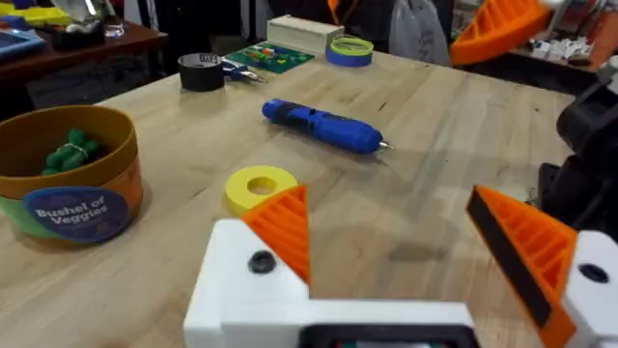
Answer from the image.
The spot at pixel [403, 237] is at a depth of 398 mm.
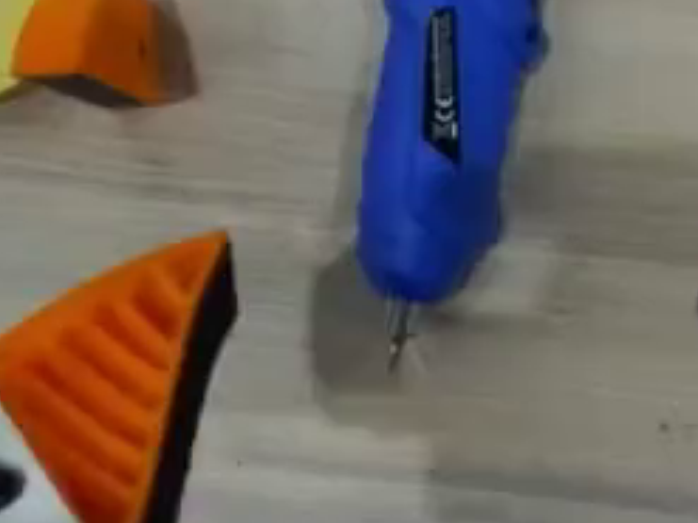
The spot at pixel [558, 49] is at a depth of 369 mm.
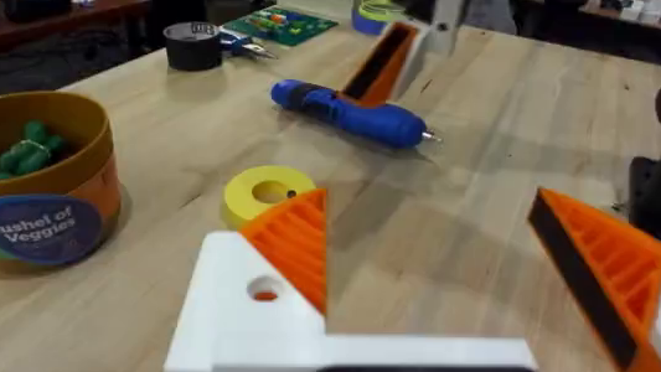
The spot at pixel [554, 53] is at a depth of 821 mm.
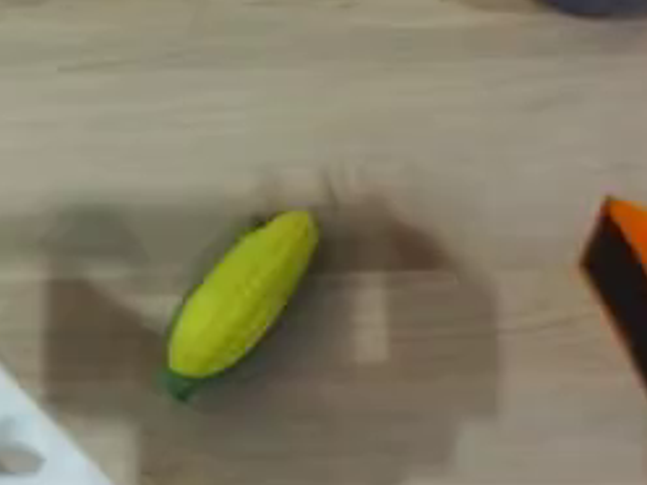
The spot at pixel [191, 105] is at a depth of 422 mm.
